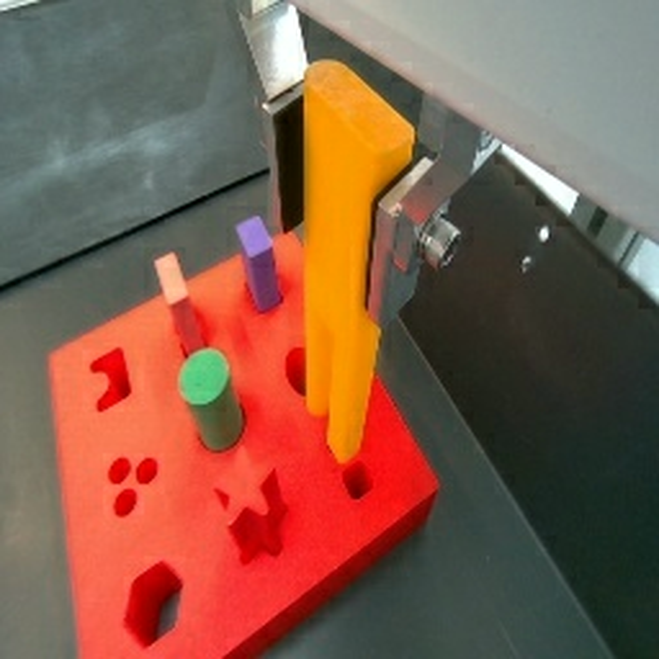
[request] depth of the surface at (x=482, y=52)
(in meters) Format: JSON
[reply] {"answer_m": 0.067}
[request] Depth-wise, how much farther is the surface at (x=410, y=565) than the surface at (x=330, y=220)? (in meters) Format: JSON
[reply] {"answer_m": 0.157}
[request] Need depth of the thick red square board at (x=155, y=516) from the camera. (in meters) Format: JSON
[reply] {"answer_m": 0.268}
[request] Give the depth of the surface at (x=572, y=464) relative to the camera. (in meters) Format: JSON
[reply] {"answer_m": 0.268}
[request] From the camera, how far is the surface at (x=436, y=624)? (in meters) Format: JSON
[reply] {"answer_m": 0.275}
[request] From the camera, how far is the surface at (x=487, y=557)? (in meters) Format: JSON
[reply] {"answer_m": 0.294}
